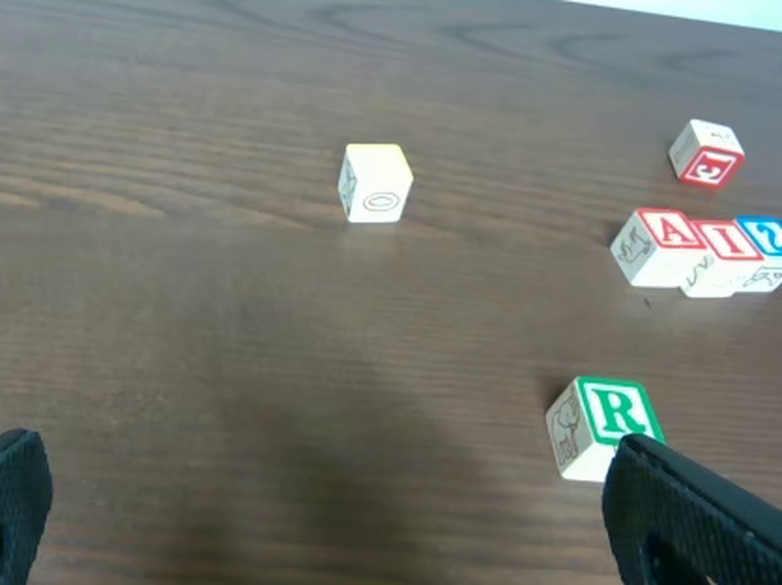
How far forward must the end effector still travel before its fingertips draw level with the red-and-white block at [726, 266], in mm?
207 millimetres

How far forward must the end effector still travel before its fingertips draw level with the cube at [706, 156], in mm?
306 millimetres

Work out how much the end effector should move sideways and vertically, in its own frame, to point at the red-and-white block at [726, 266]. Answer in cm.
Right 21.0 centimetres and down 7.3 centimetres

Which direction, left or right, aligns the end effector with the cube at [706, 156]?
Right

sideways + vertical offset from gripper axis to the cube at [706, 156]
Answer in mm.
Right 247 millimetres and down 44 millimetres

